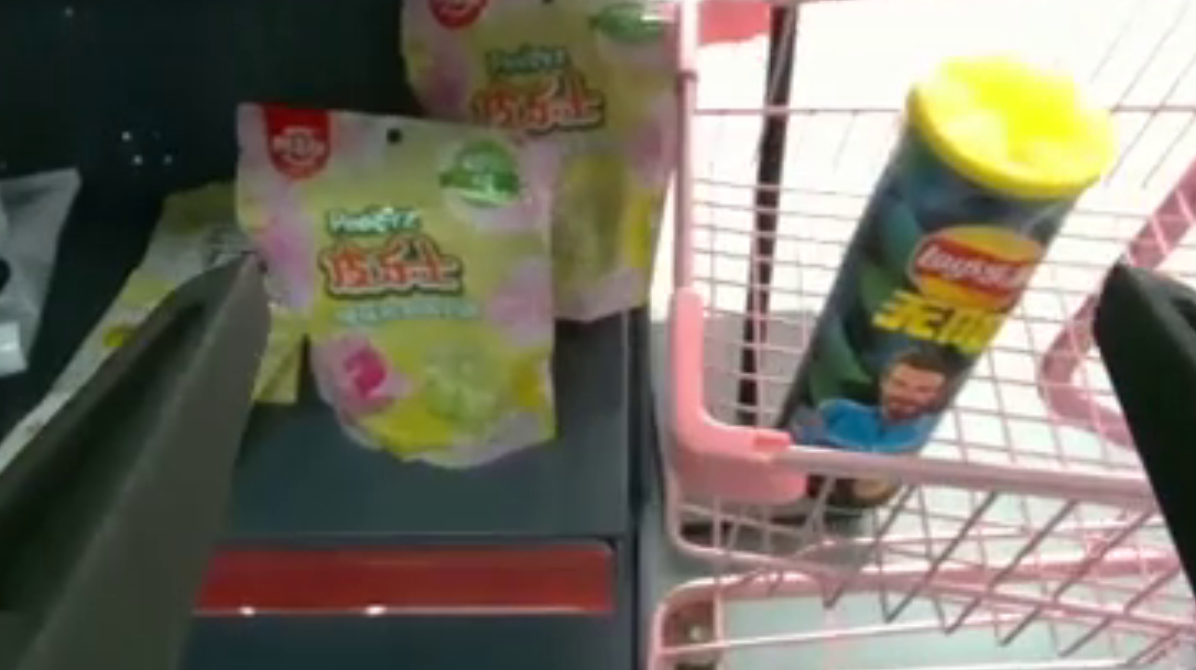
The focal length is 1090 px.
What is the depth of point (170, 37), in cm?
68.8
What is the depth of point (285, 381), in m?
0.661
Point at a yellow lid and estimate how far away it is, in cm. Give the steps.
Location: (999, 117)
Endpoints: (910, 94), (1110, 161)
Size in the image = sqrt((1110 - 910)**2 + (161 - 94)**2) = 211 px
Actual size ~ 6.7 cm
Depth = focal length * actual size / size in the image = 1090 * 6.7 / 211 = 34.6 cm
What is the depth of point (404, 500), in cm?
61.1
